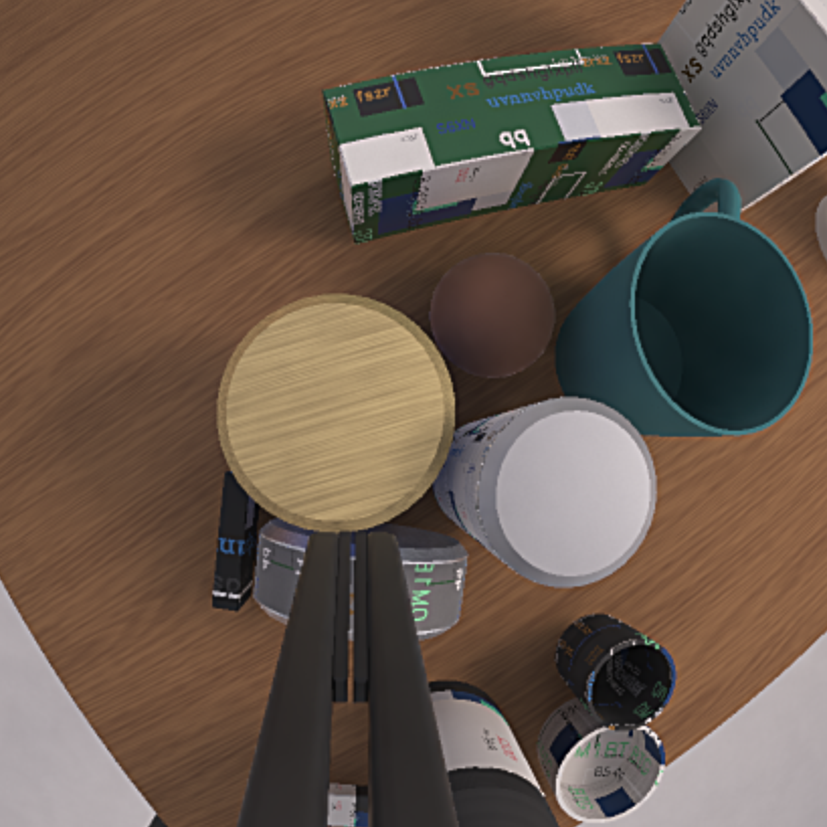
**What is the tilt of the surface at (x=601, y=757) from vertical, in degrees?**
90

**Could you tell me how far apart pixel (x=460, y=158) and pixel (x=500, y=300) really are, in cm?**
5.9

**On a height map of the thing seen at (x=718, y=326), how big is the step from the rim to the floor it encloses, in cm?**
10.1

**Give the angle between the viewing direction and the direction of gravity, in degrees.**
5

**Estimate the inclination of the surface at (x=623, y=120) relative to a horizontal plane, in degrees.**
0

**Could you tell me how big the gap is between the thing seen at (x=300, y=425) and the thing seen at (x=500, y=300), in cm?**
1.6

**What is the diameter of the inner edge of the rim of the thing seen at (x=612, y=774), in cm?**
5.2

